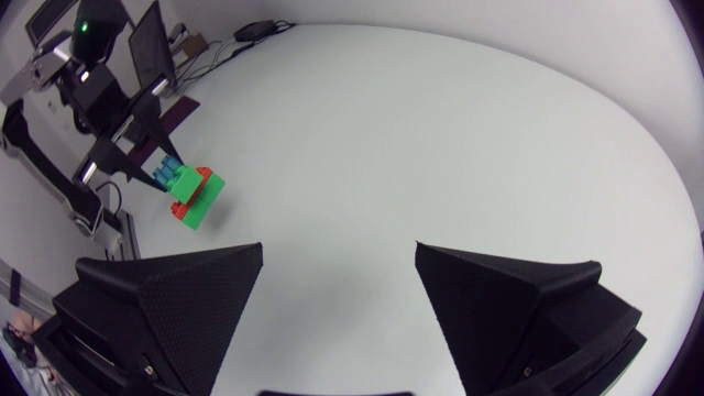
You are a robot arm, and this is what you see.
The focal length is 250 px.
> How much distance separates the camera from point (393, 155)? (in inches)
13.6 in
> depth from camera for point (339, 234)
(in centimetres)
29.7 cm
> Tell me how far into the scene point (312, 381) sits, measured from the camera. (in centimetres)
20.1 cm
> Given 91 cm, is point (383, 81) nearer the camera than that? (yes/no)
Yes
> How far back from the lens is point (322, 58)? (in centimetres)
59.8 cm
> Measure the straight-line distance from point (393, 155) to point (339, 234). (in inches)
5.3 in
